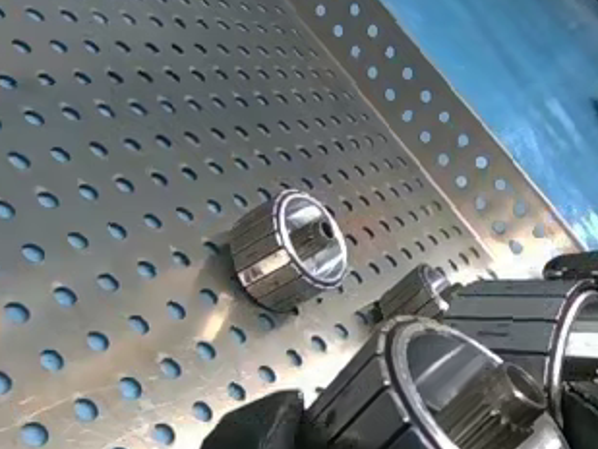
Q: From this vantage point, how far off is the surface at x=568, y=318 in cm?
A: 10.3cm
Q: From this vantage point, how far off is the surface at x=266, y=409 in cm?
A: 8.6cm
Q: From this vantage point, how far off is the surface at x=335, y=300 in cm?
A: 28.4cm
Q: From this vantage point, how far off is the surface at x=349, y=149 in cm?
A: 37.0cm
Q: From this vantage point, how far off is the surface at x=502, y=244 in cm?
A: 40.2cm
Q: From this vantage point, how far off is the surface at x=589, y=403 in cm?
A: 8.3cm
Q: What distance separates the surface at x=225, y=62 from the camera in cm?
A: 34.1cm
